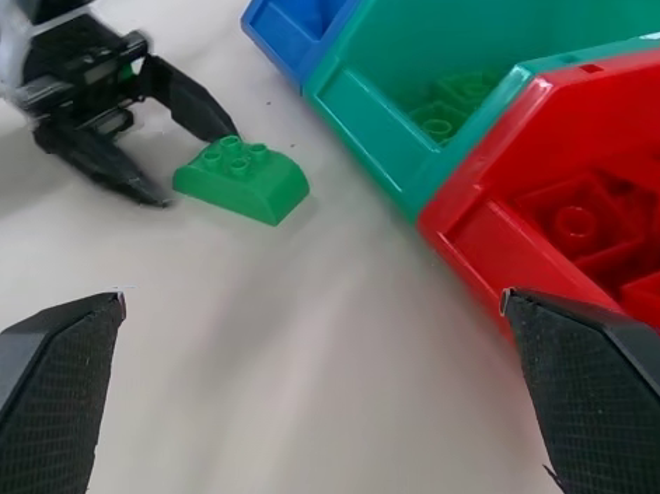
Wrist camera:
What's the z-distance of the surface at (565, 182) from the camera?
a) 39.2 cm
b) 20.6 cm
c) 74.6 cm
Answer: b) 20.6 cm
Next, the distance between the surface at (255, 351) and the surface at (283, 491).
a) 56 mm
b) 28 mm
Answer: a) 56 mm
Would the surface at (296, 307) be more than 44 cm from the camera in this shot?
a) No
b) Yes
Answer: a) No
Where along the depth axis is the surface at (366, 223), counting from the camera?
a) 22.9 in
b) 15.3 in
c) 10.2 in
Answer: c) 10.2 in
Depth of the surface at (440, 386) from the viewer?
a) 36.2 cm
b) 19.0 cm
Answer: b) 19.0 cm
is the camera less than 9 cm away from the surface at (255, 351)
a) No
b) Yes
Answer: a) No
